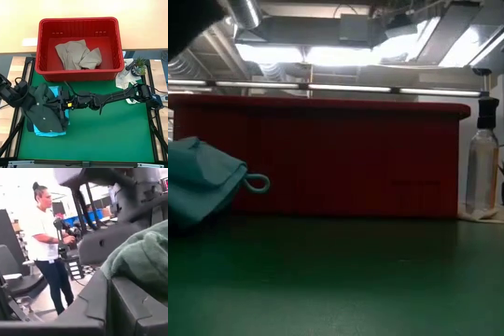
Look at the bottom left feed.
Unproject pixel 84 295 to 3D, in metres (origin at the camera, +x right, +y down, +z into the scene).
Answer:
(0.000, 0.016, 0.073)

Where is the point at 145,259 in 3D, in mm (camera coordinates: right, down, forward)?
(28, 3, 91)

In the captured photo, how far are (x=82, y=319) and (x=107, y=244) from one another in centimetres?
11.4

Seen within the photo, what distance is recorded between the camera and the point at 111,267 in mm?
97

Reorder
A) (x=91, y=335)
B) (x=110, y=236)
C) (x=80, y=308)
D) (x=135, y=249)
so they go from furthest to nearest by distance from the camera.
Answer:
(x=110, y=236), (x=135, y=249), (x=80, y=308), (x=91, y=335)

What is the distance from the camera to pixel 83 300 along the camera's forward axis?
7.0 cm

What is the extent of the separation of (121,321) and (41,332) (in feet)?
0.150

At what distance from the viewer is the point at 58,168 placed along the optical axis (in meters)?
0.201

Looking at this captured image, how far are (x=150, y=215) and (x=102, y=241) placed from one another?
0.072 metres

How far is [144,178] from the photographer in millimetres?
212

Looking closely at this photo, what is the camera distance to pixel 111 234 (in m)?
0.166

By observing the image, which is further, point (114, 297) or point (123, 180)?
point (123, 180)

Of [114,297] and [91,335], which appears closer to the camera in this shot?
[91,335]

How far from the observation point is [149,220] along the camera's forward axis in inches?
8.18

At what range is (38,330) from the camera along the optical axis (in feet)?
0.112

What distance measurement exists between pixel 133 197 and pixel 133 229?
7.4 centimetres

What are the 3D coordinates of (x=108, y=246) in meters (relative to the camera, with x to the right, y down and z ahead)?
(0.020, -0.004, 0.167)

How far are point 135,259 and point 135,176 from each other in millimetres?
153

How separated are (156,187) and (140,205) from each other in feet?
0.084

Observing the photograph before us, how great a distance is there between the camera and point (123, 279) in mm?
89

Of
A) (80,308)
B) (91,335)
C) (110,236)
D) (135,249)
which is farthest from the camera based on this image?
(110,236)

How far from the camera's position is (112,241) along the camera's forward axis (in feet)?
0.542

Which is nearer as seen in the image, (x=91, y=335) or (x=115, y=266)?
(x=91, y=335)
